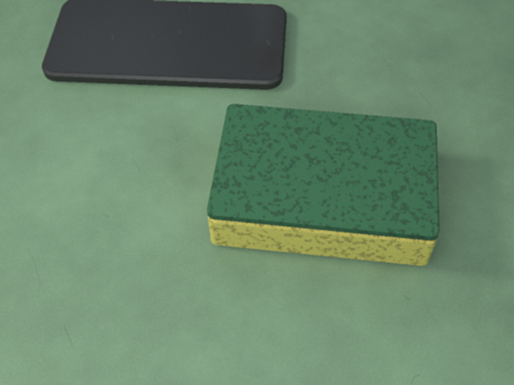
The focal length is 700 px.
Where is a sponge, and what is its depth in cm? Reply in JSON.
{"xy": [326, 184], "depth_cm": 35.3}
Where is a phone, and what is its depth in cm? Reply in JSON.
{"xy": [168, 44], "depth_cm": 44.8}
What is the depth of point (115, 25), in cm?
45.9
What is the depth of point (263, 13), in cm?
46.3
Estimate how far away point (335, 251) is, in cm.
35.9
